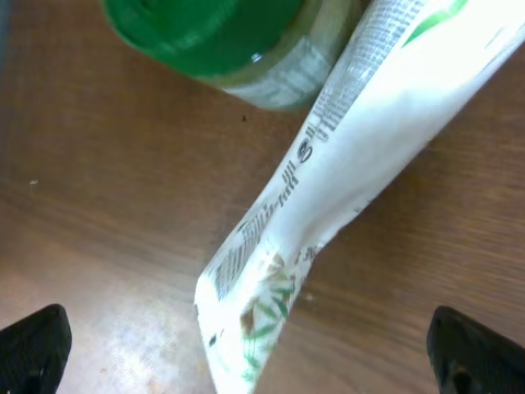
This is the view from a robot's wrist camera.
Lining the jaws up with the tube at column 429, row 48 requires a translation of 5.0 centimetres right and 6.8 centimetres up.
In the wrist camera view, aligning the jaws with the green lid at column 202, row 34 takes a move of 1.2 centimetres left and 7.1 centimetres up.
The along-axis distance from the fingertips to the green lid at column 202, row 34 works out to 3.5 centimetres.
